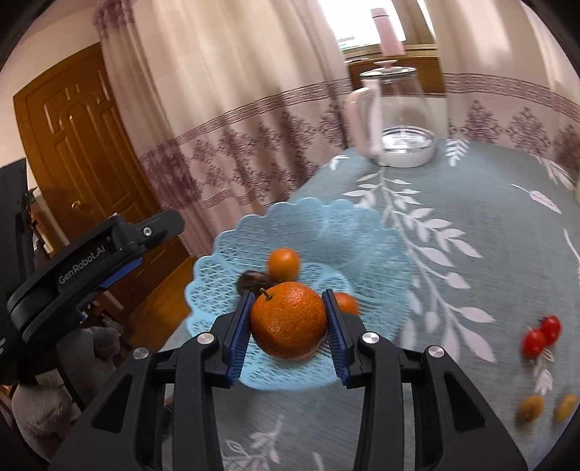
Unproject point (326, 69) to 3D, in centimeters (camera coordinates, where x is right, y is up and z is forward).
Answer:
(10.7, 47.9, 48.9)

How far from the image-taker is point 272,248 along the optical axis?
0.28 meters

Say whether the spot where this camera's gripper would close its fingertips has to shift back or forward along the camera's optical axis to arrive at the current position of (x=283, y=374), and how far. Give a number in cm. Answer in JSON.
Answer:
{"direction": "forward", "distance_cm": 2.2}

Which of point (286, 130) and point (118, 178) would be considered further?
point (118, 178)

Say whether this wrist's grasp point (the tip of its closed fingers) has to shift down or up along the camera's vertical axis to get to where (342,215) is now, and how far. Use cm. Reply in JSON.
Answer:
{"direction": "up", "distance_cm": 6.4}

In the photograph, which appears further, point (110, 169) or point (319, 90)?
point (110, 169)

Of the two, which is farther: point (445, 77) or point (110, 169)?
point (110, 169)

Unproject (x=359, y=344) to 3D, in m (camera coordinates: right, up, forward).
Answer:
(0.026, -0.039, 0.073)

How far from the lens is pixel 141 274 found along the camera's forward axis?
151.3 centimetres

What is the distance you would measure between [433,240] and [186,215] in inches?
56.94

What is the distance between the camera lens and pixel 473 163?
0.984ft

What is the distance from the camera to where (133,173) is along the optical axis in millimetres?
1320

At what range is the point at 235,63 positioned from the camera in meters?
0.55

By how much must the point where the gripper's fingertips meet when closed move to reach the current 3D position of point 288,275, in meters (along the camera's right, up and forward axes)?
(-0.001, -0.003, 0.107)

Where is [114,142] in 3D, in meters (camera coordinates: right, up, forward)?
(-1.262, 0.699, 1.140)

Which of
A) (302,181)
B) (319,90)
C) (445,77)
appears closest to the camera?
(445,77)

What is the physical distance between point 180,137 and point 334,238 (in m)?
1.09

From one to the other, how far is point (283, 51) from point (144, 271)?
175.0 cm

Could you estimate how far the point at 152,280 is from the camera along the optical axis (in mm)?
1590

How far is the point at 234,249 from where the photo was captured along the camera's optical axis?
26.5cm

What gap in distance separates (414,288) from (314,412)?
5.95 inches

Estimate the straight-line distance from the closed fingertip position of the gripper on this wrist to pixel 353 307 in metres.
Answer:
0.07

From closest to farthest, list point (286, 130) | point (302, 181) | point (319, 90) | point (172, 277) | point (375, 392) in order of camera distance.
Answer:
1. point (375, 392)
2. point (319, 90)
3. point (286, 130)
4. point (302, 181)
5. point (172, 277)

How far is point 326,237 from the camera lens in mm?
269

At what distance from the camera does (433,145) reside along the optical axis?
0.35 meters

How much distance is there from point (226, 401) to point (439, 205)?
0.35 meters

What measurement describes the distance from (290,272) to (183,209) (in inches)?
52.79
